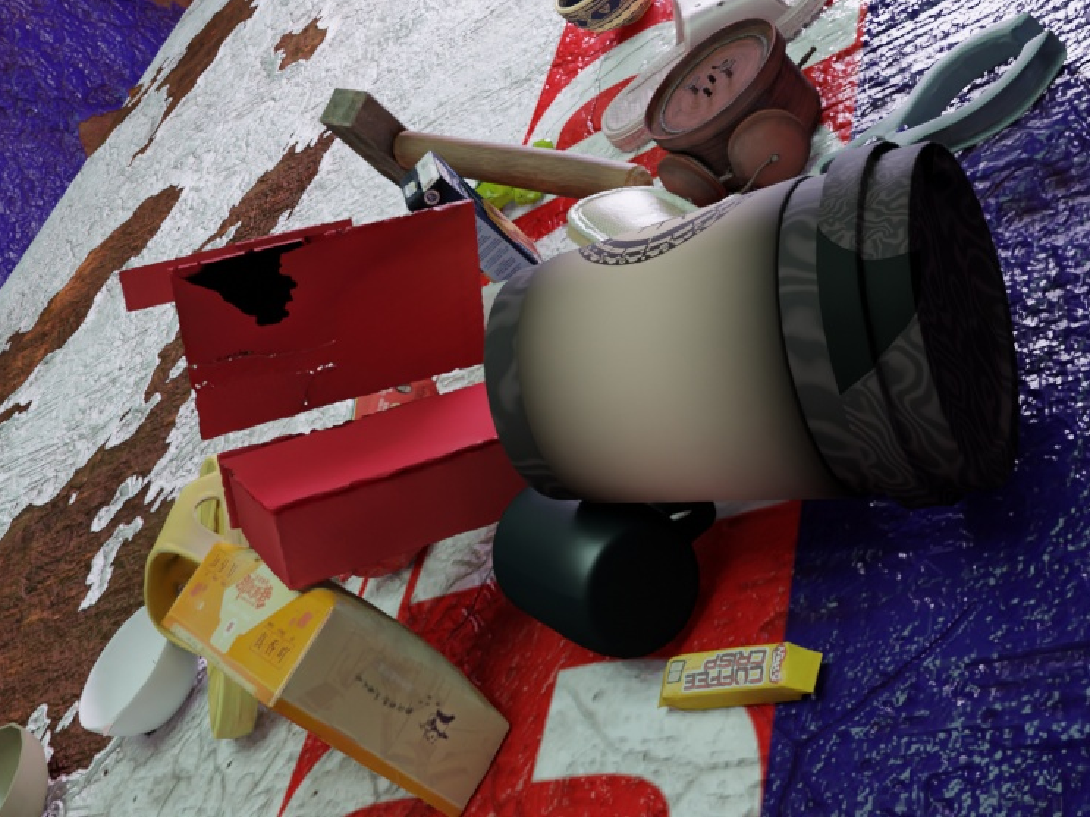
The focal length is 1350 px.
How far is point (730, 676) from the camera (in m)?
0.66
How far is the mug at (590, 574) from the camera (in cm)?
75.4
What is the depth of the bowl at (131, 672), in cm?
110.4
